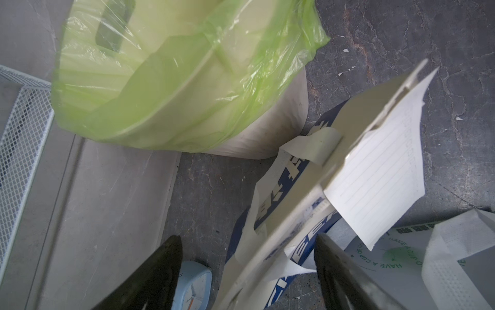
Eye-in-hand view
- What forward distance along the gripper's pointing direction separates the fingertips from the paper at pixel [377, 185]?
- 27 millimetres
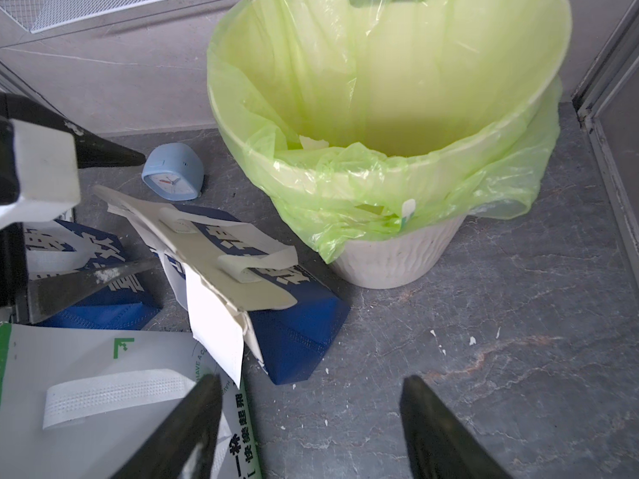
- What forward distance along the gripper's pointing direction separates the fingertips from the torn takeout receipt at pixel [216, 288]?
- 102 millimetres
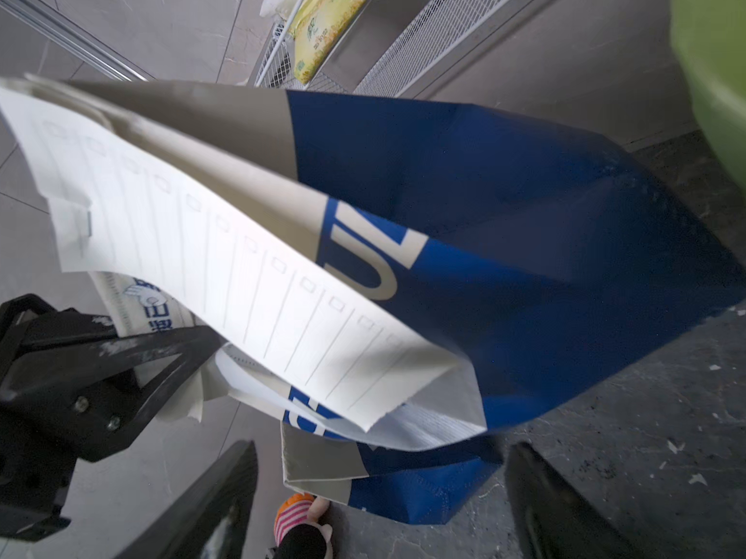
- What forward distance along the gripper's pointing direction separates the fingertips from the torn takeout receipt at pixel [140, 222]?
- 35 millimetres
